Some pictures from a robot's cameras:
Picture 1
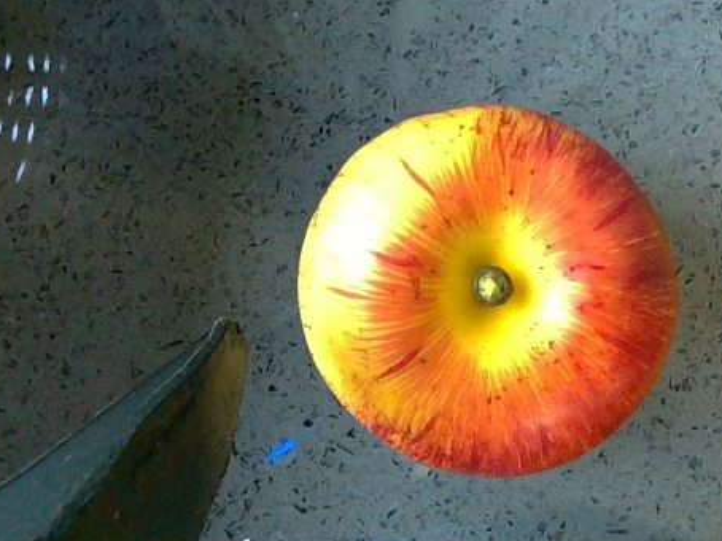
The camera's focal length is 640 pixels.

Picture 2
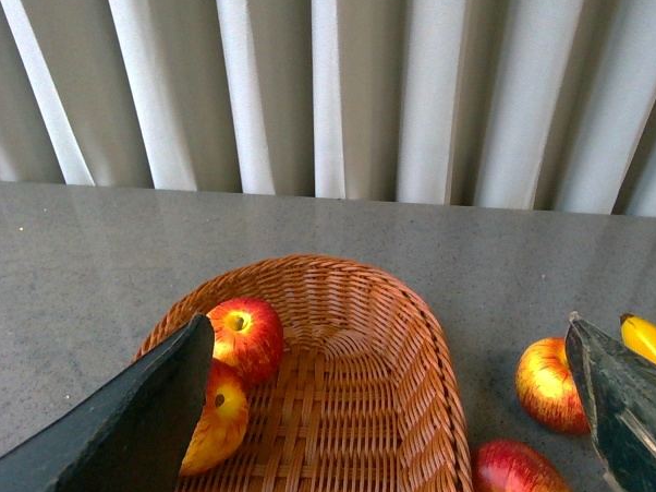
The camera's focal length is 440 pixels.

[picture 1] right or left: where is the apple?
right
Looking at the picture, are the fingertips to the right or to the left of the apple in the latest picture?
left
